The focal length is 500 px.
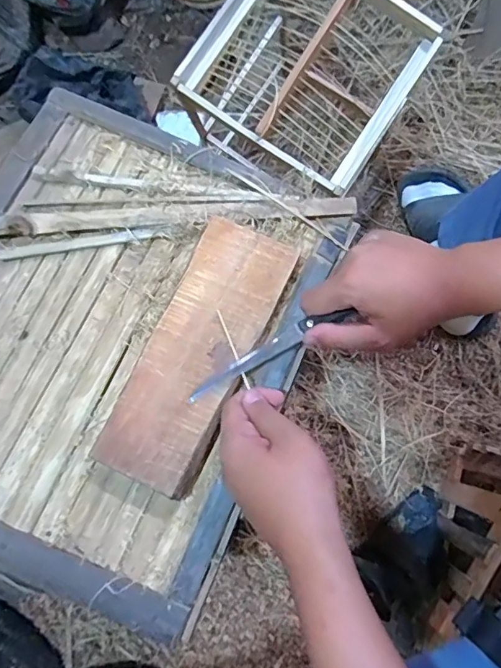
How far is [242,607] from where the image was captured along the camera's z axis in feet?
2.412

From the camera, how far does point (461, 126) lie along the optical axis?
775 millimetres

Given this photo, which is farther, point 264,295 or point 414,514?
point 414,514

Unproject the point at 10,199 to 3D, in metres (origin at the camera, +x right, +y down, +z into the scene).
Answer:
(-0.230, -0.131, 0.489)

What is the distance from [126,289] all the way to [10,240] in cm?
11.8

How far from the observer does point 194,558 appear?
429 mm

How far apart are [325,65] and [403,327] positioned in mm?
644

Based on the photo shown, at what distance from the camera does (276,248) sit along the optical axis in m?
0.449

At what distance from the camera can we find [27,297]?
479 mm

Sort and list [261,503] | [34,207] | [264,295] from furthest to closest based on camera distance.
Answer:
[34,207] > [264,295] > [261,503]

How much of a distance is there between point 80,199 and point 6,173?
0.076 metres

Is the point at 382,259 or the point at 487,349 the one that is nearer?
the point at 382,259

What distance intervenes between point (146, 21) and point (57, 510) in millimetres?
929

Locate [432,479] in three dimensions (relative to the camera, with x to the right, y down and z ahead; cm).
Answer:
(27.8, 21.8, 76.4)

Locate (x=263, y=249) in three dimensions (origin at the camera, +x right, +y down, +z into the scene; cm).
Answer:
(1.3, -7.8, 44.8)

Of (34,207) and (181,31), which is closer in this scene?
(34,207)

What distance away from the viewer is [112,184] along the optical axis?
0.492 m

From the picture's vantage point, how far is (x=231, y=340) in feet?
1.423

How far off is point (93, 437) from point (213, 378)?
0.390 ft

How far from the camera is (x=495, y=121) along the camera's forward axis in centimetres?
76.1

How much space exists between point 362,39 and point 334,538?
0.820 meters

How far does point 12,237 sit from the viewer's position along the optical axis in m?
0.482

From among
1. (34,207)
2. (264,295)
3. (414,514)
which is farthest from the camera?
(414,514)
